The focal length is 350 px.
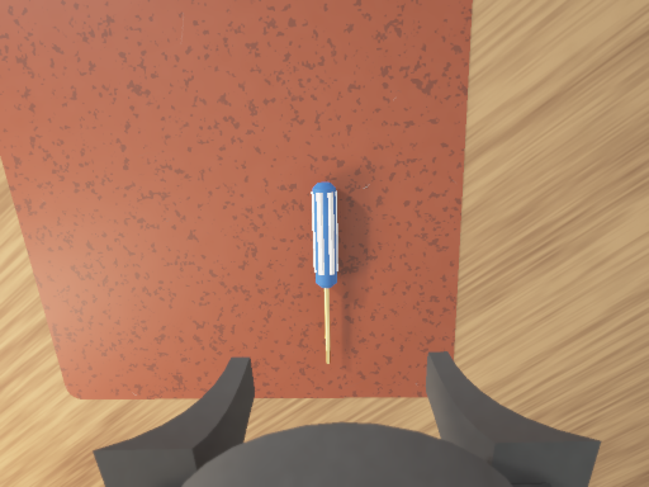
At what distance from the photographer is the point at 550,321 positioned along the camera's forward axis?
0.752 feet

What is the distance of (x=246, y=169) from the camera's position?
0.699 feet

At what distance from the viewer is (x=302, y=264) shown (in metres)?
0.23

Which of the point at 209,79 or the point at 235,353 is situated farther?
the point at 235,353

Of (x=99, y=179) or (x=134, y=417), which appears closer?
(x=99, y=179)

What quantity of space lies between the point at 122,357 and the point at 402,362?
198 millimetres

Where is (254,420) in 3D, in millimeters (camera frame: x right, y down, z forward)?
(-52, 131, 262)

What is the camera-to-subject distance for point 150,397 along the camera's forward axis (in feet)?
0.86

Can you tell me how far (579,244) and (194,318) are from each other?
250 millimetres

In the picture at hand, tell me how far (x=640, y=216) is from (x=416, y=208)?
0.430ft

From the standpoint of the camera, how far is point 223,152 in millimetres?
211

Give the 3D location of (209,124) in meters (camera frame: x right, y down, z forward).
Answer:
(-0.067, -0.069, 0.207)

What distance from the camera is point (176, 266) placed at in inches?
9.14

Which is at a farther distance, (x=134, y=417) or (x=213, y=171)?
(x=134, y=417)

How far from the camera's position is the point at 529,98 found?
0.20 metres

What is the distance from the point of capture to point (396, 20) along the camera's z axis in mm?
188

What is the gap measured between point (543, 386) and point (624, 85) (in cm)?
19.0

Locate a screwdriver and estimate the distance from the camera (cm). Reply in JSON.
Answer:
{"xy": [325, 246], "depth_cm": 20.9}
